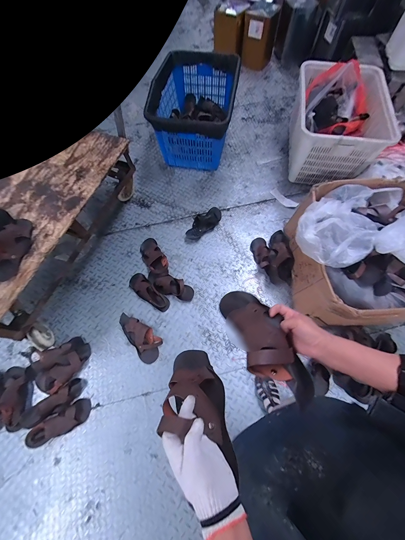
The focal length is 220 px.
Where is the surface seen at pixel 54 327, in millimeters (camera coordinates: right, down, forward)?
(-776, 299, 1145)

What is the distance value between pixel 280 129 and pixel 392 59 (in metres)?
0.760

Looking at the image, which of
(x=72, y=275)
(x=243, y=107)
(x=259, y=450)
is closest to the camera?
(x=259, y=450)

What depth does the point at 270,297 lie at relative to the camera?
1.194 meters

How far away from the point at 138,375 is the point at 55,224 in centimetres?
78.9

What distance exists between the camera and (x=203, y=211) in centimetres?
141.5

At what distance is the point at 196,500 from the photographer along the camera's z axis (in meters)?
0.286

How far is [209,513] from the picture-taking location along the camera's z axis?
0.887 feet

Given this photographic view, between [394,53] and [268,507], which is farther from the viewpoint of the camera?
[394,53]

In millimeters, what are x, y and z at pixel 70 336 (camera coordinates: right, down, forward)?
(-683, 345, 1131)

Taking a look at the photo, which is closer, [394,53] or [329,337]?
[329,337]

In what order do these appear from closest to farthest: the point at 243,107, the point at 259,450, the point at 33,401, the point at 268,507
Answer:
the point at 268,507, the point at 259,450, the point at 33,401, the point at 243,107

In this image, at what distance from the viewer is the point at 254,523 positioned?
441 millimetres

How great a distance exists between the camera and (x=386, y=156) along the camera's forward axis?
1.327m

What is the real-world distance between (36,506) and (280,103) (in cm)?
274.5

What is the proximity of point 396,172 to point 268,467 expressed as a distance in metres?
1.608

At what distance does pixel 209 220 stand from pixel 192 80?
3.614 ft

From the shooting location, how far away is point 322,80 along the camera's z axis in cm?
130.9

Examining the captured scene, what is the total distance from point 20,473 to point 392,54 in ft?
9.925

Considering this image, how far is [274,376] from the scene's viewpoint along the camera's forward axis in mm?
391

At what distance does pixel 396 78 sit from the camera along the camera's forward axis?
127.1cm

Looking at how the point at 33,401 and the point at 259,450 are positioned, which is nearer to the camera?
the point at 259,450

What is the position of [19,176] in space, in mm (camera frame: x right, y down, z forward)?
(-900, -458, 1076)
